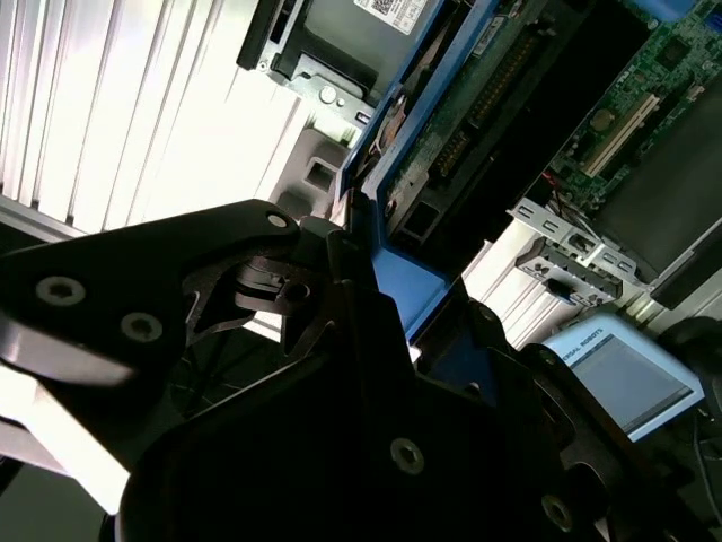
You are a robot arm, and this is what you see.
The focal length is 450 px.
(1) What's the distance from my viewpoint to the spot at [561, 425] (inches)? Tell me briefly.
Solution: It's about 4.3 in away.
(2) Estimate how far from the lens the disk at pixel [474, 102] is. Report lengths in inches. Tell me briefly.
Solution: The camera is 4.7 in from the disk at pixel [474, 102].
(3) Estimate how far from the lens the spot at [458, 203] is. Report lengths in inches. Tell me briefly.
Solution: 5.1 in, roughly.
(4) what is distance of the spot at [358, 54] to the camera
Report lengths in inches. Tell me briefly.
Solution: Maybe 10.7 in.
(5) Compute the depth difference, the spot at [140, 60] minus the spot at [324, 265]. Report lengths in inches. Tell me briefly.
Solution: I'd say 12.2 in.
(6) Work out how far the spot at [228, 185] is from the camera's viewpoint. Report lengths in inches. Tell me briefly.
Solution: The camera is 19.2 in from the spot at [228, 185].
